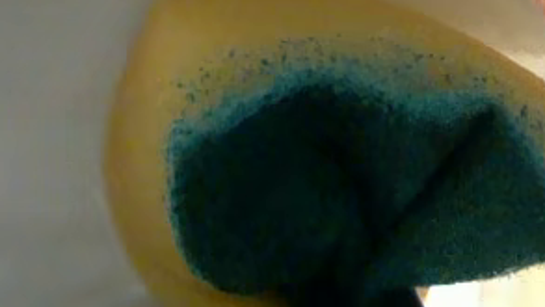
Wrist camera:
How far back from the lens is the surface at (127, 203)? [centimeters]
I'd say 11.3 cm.

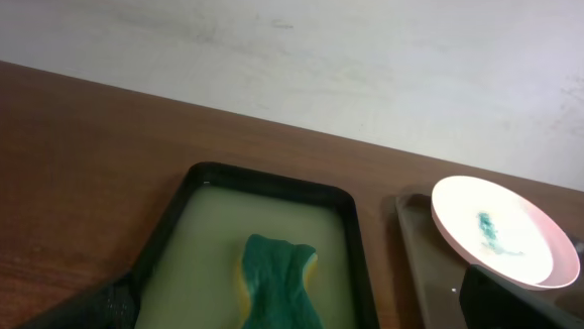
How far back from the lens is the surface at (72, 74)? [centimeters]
I'd say 61.5 cm.

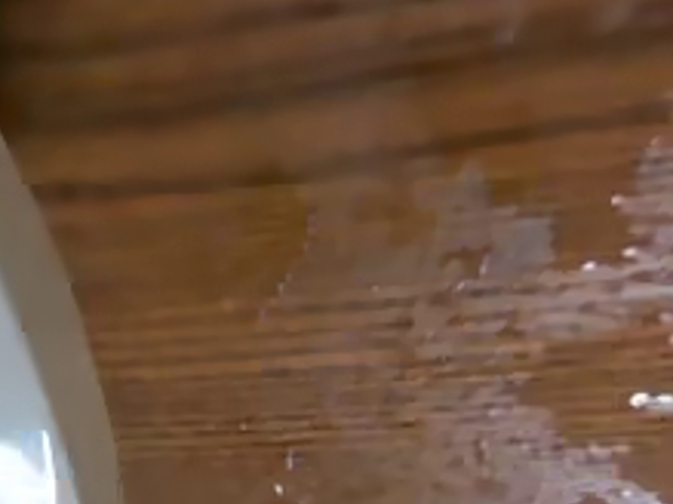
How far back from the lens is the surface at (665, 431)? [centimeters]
I'd say 14.8 cm.

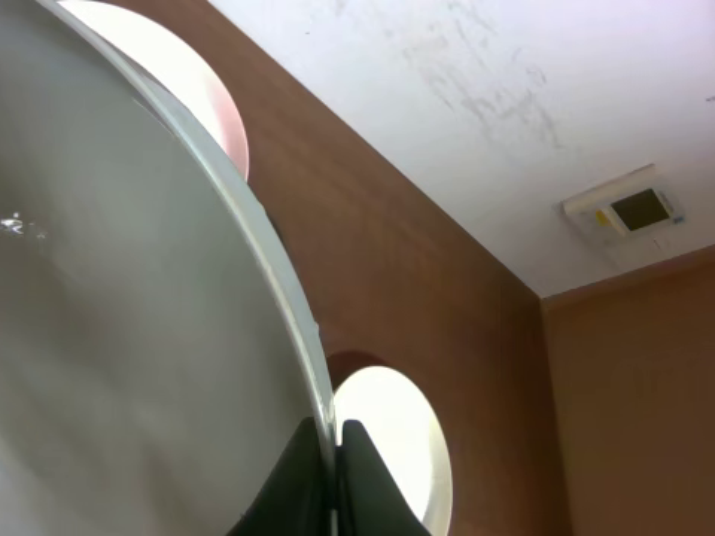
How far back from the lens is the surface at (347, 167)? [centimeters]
I'd say 59.0 cm.

